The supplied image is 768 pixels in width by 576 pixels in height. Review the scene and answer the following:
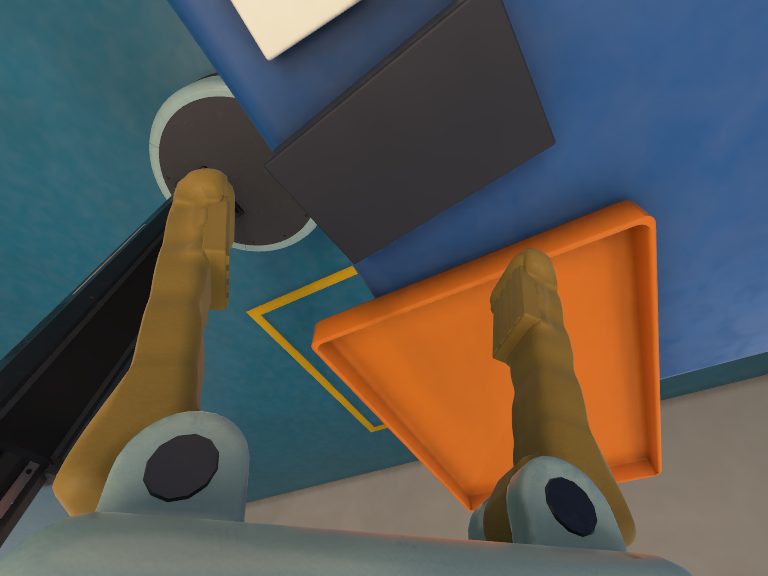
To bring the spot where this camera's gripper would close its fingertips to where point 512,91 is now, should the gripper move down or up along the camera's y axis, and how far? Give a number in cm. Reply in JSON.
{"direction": "up", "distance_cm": 8.8}

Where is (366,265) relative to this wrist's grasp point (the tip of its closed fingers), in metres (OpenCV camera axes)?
(-0.012, -0.002, 0.163)

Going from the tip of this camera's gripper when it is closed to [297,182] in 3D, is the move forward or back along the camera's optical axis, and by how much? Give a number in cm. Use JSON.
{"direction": "forward", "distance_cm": 8.5}

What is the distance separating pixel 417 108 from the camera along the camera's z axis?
0.19 m

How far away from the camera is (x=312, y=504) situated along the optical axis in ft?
7.73

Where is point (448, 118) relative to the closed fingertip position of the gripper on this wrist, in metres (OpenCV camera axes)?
(0.038, -0.078, 0.063)

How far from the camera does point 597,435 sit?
47.1 centimetres

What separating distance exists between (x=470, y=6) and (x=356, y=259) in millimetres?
155

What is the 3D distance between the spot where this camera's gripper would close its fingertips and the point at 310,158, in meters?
0.10

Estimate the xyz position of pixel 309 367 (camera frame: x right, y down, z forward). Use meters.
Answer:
(-0.340, 0.363, 1.627)

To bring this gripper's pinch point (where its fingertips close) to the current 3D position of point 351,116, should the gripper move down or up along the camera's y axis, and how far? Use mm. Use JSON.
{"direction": "up", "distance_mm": 78}

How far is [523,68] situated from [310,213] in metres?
0.14

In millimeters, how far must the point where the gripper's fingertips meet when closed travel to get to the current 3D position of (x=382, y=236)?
112

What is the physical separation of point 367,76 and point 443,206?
87 millimetres

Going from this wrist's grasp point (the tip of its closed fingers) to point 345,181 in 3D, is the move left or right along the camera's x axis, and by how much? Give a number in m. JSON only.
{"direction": "left", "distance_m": 0.021}

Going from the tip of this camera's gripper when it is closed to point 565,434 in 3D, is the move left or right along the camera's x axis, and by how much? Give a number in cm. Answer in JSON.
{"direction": "right", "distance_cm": 4.2}

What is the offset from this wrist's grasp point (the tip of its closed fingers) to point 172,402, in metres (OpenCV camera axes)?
(-0.033, 0.036, -0.075)

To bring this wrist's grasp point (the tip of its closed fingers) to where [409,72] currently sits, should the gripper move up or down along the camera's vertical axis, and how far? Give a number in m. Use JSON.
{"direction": "up", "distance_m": 0.094}

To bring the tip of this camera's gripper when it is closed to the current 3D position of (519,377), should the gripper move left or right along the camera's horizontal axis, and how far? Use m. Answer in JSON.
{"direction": "right", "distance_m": 0.043}

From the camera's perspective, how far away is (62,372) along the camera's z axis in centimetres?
44.1
